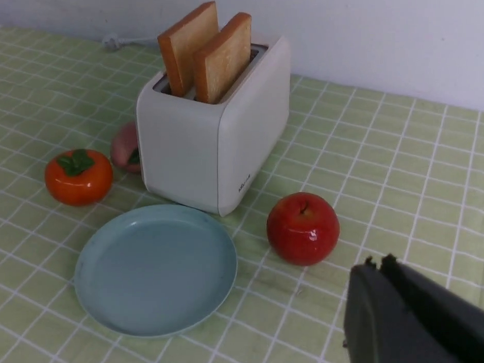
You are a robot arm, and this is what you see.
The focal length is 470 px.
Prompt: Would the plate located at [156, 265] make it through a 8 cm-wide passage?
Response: No

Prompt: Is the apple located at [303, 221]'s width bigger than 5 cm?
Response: Yes

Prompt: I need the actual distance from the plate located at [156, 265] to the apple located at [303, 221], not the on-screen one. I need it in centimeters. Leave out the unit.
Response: 17.9

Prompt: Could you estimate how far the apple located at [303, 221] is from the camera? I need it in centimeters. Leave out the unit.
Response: 50.6

